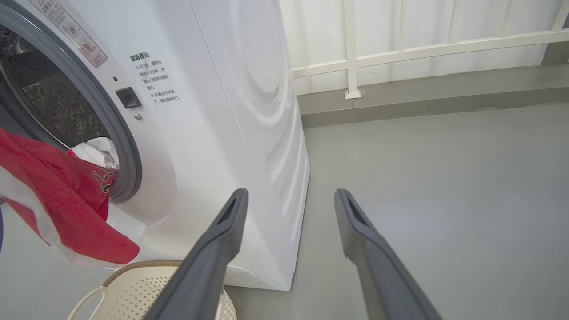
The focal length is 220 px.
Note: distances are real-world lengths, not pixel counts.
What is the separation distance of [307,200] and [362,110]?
0.56 meters

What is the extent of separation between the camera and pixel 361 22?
0.97m

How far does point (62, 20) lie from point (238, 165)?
0.23 metres

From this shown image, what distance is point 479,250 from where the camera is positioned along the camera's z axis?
1.581ft

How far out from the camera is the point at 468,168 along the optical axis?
67.6 centimetres

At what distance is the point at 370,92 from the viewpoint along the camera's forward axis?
112.1 cm

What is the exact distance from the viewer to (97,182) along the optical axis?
0.32 m

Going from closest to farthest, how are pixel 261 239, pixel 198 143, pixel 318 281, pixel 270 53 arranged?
pixel 198 143 → pixel 261 239 → pixel 270 53 → pixel 318 281

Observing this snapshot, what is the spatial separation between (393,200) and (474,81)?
82.2 centimetres

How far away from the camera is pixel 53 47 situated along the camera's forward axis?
0.723 ft

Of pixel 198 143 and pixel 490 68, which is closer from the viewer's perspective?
pixel 198 143

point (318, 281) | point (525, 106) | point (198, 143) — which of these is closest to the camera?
point (198, 143)

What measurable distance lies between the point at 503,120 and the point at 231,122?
1.08m

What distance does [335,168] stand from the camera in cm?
82.2

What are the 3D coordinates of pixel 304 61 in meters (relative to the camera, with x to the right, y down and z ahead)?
(0.105, -0.598, 1.111)

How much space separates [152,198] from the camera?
14.48 inches

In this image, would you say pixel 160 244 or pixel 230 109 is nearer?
pixel 230 109

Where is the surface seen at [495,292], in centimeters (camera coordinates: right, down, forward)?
(42.4, 22.8, 41.3)

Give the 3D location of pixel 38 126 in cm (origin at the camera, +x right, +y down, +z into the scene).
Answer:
(-50.0, -10.6, 42.3)

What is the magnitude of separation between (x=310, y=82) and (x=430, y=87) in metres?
0.58

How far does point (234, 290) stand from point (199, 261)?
0.55 m

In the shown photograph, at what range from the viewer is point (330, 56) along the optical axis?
1.08 metres

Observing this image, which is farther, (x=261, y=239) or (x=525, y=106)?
(x=525, y=106)
